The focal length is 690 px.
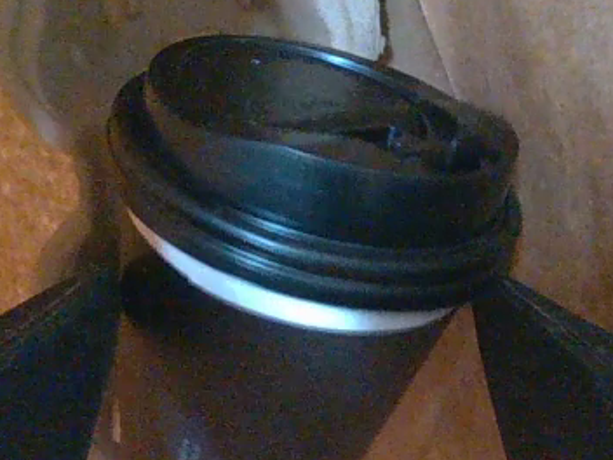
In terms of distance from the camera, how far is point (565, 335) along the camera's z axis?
0.105 meters

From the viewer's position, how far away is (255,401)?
13.2 centimetres

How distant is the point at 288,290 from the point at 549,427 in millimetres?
47

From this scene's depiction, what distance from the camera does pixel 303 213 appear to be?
0.366ft

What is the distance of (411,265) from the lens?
0.116m

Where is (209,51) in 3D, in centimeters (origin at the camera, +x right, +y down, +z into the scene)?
(-2.1, -3.8, 14.5)

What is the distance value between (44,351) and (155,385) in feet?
0.113

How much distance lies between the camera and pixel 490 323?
0.462ft

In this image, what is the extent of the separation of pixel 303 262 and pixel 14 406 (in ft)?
0.158

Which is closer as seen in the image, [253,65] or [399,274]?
[399,274]

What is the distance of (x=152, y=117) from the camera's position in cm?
12.5

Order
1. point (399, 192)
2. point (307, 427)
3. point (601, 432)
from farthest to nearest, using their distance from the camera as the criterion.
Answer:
point (307, 427)
point (399, 192)
point (601, 432)

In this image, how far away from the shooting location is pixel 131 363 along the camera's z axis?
0.145 metres

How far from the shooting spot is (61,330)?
0.384ft

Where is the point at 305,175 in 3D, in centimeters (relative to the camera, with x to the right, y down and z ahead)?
(0.0, -0.9, 10.9)

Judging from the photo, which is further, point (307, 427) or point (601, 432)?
point (307, 427)

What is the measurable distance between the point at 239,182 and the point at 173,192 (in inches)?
0.48

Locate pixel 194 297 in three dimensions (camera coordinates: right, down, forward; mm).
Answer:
(-20, 12, 121)

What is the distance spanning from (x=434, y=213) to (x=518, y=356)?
3.2 cm

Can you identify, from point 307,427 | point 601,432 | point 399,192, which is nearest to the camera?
point 601,432

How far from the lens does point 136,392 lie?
0.148m

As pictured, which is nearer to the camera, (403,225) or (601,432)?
(601,432)
